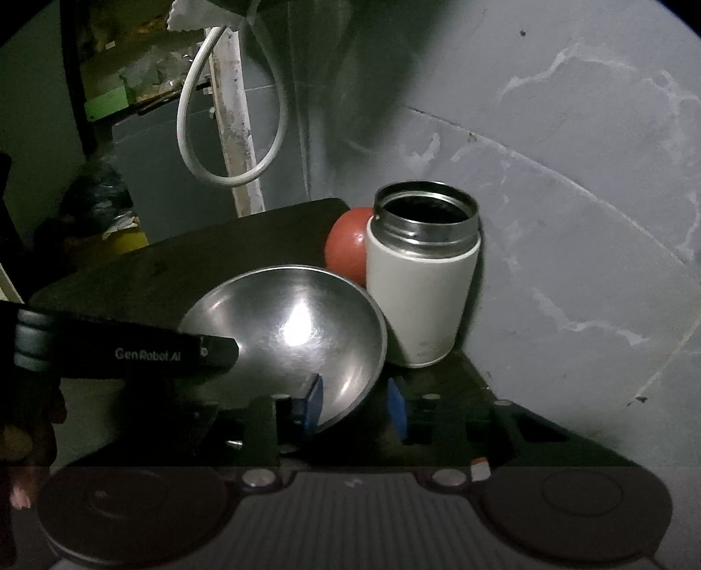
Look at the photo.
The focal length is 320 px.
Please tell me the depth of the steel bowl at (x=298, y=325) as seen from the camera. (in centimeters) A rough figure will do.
20 cm
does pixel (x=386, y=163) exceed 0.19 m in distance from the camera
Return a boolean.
true
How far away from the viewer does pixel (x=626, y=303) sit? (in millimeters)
97 mm
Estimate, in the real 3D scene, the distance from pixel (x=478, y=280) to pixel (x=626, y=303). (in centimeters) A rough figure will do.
10 cm
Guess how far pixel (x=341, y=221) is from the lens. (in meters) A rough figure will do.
0.25 m
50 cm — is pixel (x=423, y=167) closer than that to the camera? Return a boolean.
true
